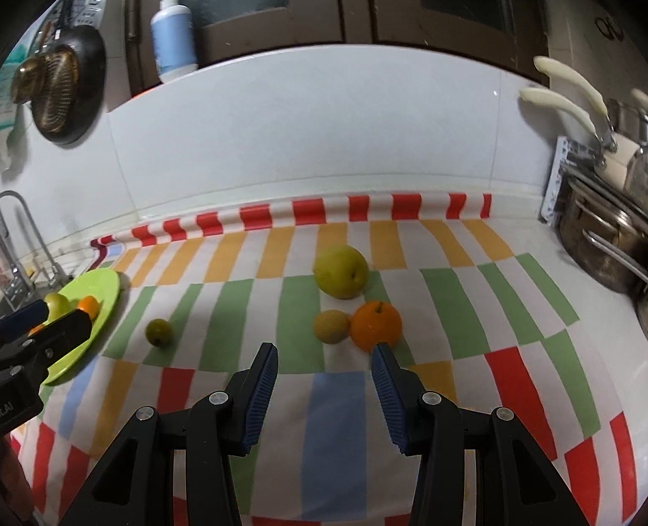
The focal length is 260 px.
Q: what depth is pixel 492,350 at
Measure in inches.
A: About 7.0 in
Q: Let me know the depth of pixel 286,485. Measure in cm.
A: About 11.4 cm
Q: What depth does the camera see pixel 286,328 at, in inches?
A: About 8.7 in
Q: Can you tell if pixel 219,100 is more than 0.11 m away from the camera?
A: Yes
